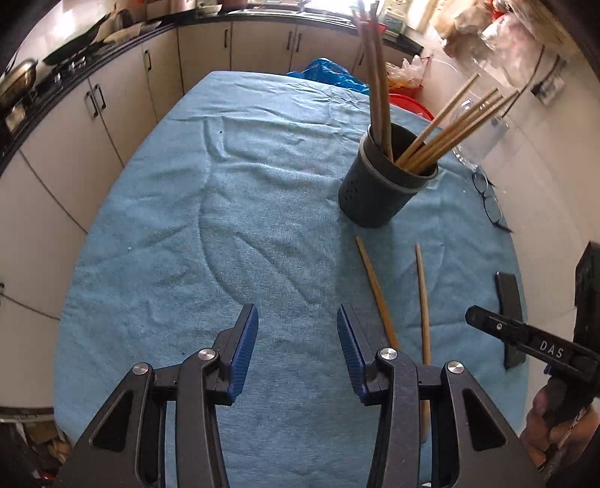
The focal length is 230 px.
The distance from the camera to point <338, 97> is 40.2 cm.
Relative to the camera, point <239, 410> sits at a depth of 15.7 cm.
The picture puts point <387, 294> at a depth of 22.9 cm.
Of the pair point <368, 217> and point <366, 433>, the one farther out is point <368, 217>.
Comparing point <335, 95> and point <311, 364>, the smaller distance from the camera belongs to point <311, 364>.
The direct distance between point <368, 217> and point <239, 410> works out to 23.1 cm.
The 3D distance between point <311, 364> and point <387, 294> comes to 10.8 cm.
